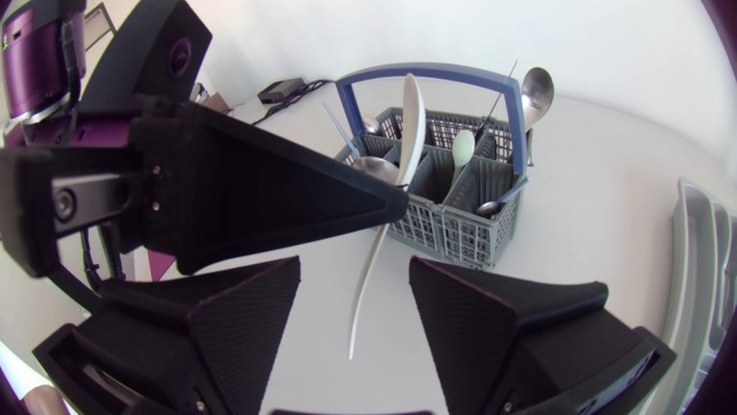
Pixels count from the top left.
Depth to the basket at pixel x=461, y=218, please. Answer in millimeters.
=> 215
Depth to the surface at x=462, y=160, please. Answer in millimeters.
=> 257
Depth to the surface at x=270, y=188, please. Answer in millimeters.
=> 84
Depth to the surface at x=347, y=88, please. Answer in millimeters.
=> 300
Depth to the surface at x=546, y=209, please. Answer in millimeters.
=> 296
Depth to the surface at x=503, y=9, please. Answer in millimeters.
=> 402
